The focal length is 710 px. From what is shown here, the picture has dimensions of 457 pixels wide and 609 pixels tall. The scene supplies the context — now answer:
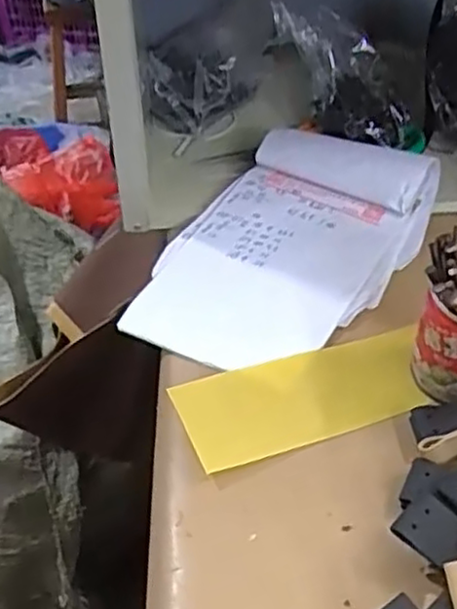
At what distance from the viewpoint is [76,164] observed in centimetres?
140.6

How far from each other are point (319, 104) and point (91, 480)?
0.485 m

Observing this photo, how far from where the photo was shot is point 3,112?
6.043 ft

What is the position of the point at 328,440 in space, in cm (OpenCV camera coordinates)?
(5.7, 7.8, 40.2)

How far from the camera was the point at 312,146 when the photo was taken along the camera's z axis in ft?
1.868

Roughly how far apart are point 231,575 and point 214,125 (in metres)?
0.409

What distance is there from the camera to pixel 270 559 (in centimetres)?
35.4

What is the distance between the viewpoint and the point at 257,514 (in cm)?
37.0

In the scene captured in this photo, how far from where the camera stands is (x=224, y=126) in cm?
64.9

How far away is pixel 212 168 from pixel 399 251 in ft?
0.605

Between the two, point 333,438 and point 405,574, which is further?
point 333,438

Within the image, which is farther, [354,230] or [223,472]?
[354,230]

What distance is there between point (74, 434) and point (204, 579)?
14.20 inches

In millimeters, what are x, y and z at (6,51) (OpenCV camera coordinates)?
(-618, -700, 2058)

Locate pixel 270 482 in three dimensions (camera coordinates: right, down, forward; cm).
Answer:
(2.3, 9.7, 38.3)

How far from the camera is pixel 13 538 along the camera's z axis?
0.772 meters

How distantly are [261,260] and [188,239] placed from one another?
55 millimetres

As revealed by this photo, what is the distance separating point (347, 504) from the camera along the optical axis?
0.374 meters

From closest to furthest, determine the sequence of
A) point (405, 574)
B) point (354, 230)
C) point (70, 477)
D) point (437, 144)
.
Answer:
point (405, 574)
point (354, 230)
point (437, 144)
point (70, 477)

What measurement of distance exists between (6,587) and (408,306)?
578 millimetres

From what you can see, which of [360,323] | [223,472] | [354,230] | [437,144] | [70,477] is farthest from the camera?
[70,477]

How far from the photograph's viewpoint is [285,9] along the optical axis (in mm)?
581

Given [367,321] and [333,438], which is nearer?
[333,438]
